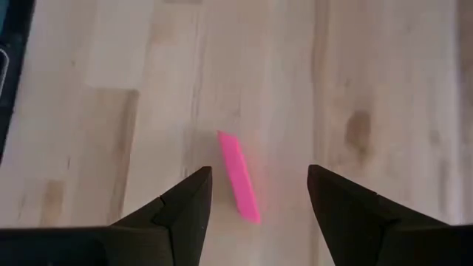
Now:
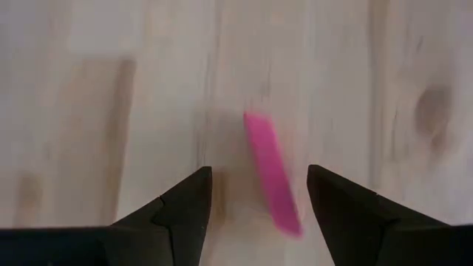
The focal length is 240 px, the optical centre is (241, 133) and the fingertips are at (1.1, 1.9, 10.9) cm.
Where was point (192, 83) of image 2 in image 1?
[181, 108]
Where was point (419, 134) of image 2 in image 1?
[349, 147]
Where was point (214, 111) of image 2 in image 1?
[198, 129]
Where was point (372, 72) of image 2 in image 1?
[314, 101]
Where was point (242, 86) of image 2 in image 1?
[219, 111]
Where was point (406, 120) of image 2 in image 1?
[339, 137]
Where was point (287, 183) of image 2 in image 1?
[251, 183]
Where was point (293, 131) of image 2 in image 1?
[256, 144]
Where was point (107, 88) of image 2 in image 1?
[116, 112]
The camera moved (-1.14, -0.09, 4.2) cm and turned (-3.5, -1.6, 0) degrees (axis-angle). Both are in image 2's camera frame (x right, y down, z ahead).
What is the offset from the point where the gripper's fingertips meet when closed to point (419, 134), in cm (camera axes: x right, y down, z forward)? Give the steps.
Same point in image 1: (349, 147)
Lens distortion: small
With the camera's turn undone = (349, 147) rotated by (3.5, 1.6, 0) degrees = (357, 132)
Shift in x = 357 - 419 = -62 px
Pixels from centre = 357 - 241 = 116 px
Depth = (focal length × move right - pixels from centre × move ahead) / shift = (240 × (-1.14) - 116 × 4.2) / (-62) = (-273.6 - 487.2) / (-62) = -760.8 / (-62) = 12.3 cm
Right of the camera ≈ 9.3 cm
Down from the camera ≈ 0.0 cm
From the fingertips = (right, down, depth) - fingertips = (9.3, 0.0, 12.3) - (1.1, 1.9, 10.9) = (8.2, -1.9, 1.4) cm
Between the fingers? no
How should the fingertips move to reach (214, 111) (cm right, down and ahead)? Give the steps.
Same point in image 1: (198, 129)
Lens distortion: small
With the camera's turn undone = (198, 129) rotated by (3.5, 1.6, 0) degrees = (205, 114)
Shift in x = 205 - 214 = -9 px, too small to triangulate
Depth ≈ 12.7 cm
Right of the camera = (x - centre x) × depth / focal length = (214 - 241) × 12.7 / 240 = -1.4 cm
Down from the camera = (y - centre y) × depth / focal length = (111 - 133) × 12.7 / 240 = -1.2 cm
From the fingertips = (right, down, depth) - fingertips = (-1.4, -1.2, 12.7) - (1.1, 1.9, 10.9) = (-2.5, -3.1, 1.8) cm
Between the fingers? no
